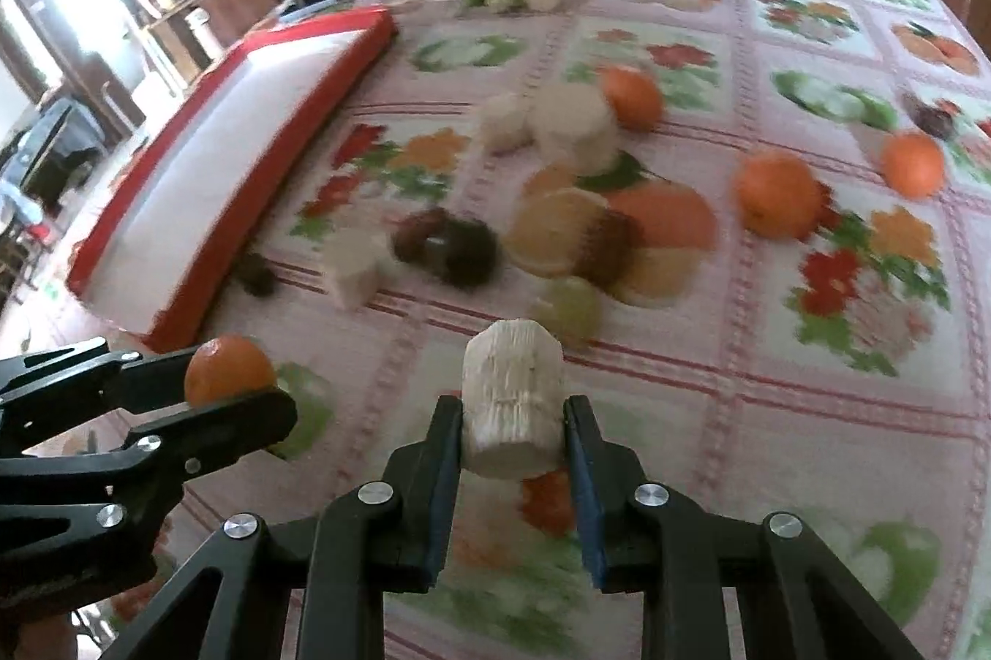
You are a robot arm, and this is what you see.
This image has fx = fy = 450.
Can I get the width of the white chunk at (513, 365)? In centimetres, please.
I'd put it at 2.5 cm.
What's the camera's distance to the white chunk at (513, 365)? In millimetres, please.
111 mm, roughly.
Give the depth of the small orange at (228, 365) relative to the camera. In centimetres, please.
I'd say 11.7 cm.
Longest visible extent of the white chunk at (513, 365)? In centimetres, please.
Looks like 4.3 cm.
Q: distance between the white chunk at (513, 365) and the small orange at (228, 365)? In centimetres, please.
Looks like 8.7 cm.
